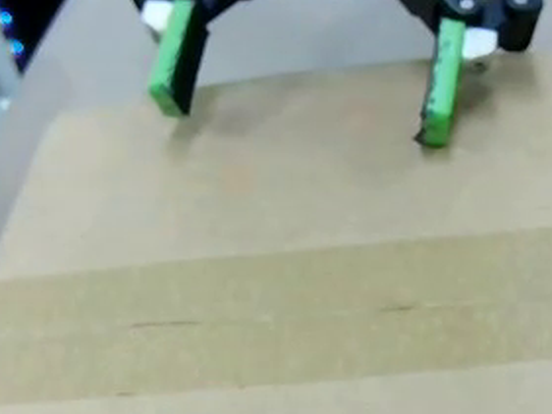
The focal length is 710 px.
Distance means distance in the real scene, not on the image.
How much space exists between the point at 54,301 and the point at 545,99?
179 millimetres

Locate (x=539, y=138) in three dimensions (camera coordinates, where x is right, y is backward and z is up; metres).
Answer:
(0.087, -0.227, 0.024)

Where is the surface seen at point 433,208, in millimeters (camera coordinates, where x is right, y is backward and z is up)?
(47, -210, 0)

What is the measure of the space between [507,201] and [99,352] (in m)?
0.13

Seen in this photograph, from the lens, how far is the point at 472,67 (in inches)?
10.26

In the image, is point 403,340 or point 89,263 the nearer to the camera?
point 403,340

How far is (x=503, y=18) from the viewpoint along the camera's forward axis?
0.23m

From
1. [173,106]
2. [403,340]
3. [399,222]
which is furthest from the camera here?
[173,106]

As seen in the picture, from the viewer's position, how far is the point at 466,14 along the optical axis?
0.755ft

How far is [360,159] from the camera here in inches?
9.14

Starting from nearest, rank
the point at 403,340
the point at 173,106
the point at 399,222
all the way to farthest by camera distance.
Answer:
the point at 403,340, the point at 399,222, the point at 173,106

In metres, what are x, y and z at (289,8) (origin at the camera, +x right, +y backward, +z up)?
(0.010, -0.552, 0.157)

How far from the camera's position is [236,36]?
53.1 centimetres

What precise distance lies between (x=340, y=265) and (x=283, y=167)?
5.0 cm

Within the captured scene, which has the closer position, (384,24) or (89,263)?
(89,263)

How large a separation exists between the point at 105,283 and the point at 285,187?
0.211 ft

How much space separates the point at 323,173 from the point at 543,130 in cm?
7.6

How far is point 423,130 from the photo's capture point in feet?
0.74

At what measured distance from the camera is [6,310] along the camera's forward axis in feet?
0.68

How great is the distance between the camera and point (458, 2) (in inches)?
9.16

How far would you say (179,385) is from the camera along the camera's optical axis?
178mm

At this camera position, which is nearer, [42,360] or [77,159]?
[42,360]

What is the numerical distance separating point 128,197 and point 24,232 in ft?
0.12
